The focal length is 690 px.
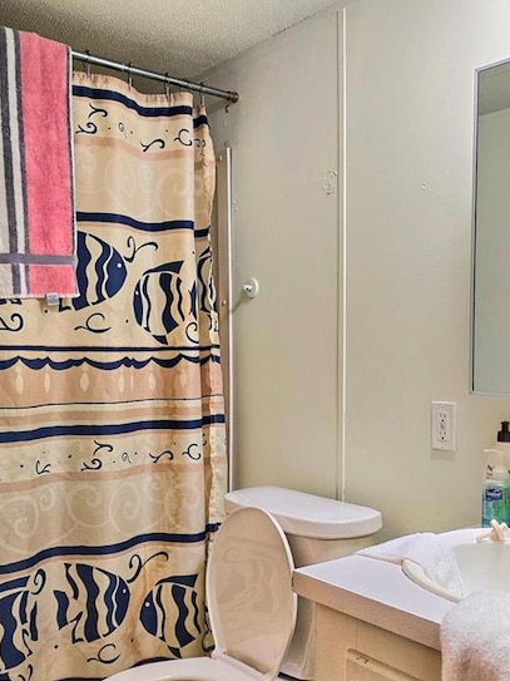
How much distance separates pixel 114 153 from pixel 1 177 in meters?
0.38

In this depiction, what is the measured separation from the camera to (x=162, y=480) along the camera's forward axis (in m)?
2.26

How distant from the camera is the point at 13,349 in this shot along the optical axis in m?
2.04

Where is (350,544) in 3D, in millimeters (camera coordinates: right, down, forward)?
(244, 523, 1741)

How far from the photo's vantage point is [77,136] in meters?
2.17

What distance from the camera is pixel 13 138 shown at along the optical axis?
197 centimetres

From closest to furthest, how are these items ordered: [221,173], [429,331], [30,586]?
[429,331] → [30,586] → [221,173]

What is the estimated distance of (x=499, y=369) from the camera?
153cm

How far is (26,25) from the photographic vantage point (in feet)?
7.33

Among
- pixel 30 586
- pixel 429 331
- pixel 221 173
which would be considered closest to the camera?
pixel 429 331

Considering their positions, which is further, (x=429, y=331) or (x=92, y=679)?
(x=92, y=679)

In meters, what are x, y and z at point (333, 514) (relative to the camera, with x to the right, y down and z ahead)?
(0.21, 0.46, 1.79)

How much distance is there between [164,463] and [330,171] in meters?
1.06

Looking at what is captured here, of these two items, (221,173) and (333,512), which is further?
(221,173)

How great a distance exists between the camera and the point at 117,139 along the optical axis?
220 cm

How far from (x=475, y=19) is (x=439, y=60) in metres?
0.13

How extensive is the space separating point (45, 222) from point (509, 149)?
4.13 ft

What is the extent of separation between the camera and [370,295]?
189 centimetres

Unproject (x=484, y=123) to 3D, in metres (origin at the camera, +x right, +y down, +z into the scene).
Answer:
(0.53, -0.50, 1.57)

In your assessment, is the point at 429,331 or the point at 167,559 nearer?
the point at 429,331

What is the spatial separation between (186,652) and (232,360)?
98 cm

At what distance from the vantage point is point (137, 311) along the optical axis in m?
2.23

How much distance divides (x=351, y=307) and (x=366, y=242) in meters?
0.19
